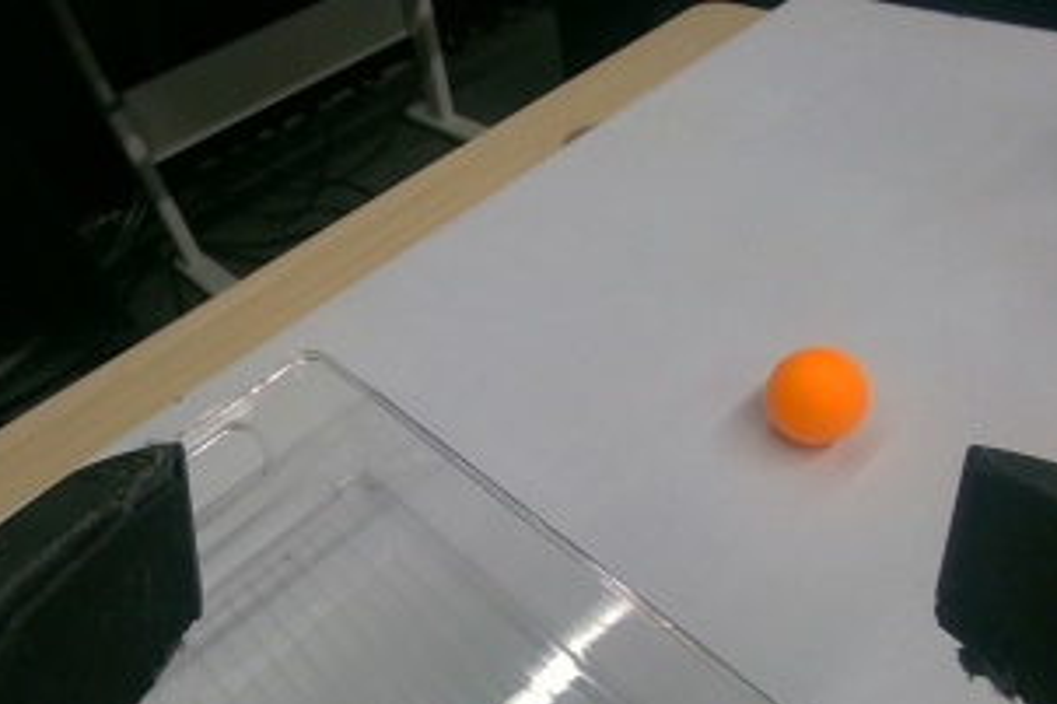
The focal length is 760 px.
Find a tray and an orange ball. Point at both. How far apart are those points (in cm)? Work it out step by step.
Tray: at (425, 688), depth ≈ 28.5 cm
Orange ball: at (817, 394), depth ≈ 30.5 cm
Offset in the image plane ≈ 19.1 cm
Depth offset = 30.5 - 28.5 = 2.0 cm
Distance = √(offset in the image plane² + depth offset²) = √(19.1² + 2.0²) = 19.2 cm
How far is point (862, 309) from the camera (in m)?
0.382
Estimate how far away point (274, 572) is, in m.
0.332
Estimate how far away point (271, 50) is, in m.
1.794
